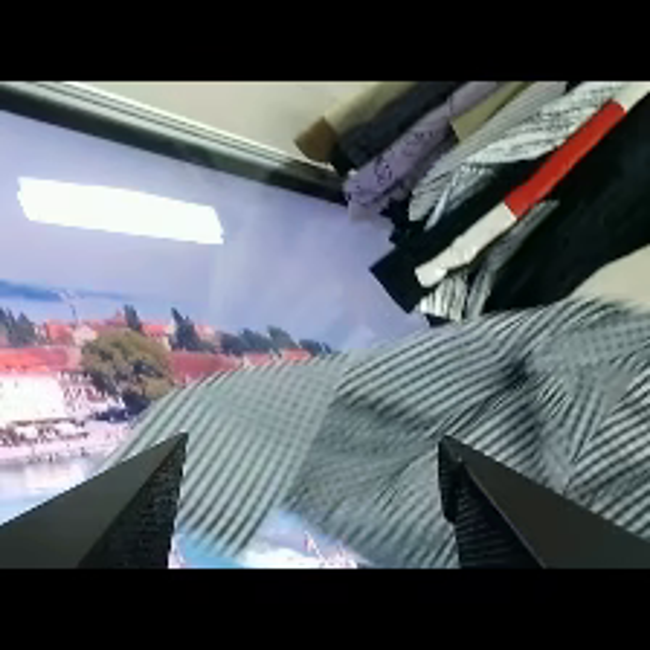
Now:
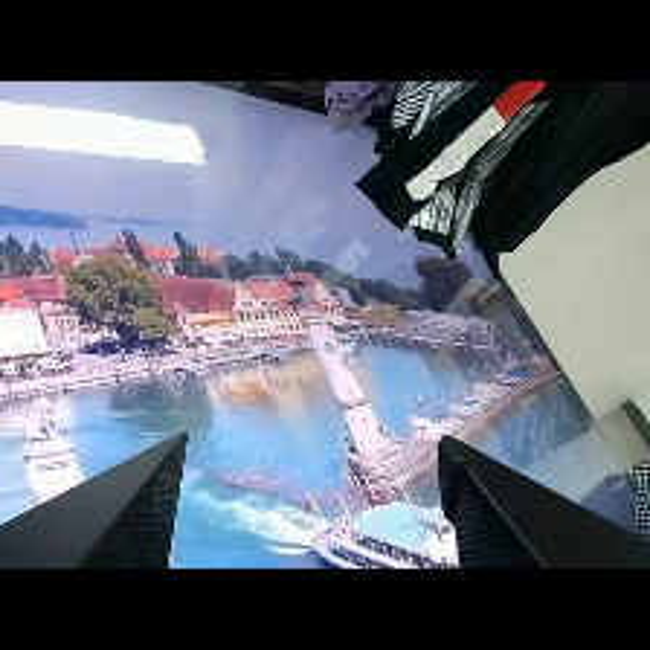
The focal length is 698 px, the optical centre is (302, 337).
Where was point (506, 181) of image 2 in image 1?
[516, 274]
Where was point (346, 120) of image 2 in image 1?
[364, 211]
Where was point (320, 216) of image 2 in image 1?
[333, 299]
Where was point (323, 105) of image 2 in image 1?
[342, 197]
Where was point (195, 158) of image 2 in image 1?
[215, 238]
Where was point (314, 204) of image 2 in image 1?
[328, 288]
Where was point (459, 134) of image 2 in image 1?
[469, 227]
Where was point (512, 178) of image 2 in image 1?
[522, 271]
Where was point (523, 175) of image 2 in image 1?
[533, 269]
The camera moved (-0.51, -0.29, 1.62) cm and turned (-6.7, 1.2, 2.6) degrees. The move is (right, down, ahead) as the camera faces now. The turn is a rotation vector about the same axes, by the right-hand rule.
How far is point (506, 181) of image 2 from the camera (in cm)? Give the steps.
In image 1: (516, 274)
Lens distortion: small
Corrected for the turn = (516, 274) rotated by (6.7, -1.2, -2.6) degrees = (499, 182)
Parallax in x = 499 - 506 = -7 px, too small to triangulate
Depth by eye ≈ 109.1 cm
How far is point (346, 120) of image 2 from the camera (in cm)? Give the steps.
In image 1: (364, 211)
Lens distortion: small
Corrected for the turn = (364, 211) rotated by (6.7, -1.2, -2.6) degrees = (343, 122)
Parallax in x = 343 - 346 = -3 px, too small to triangulate
Depth by eye ≈ 112.5 cm
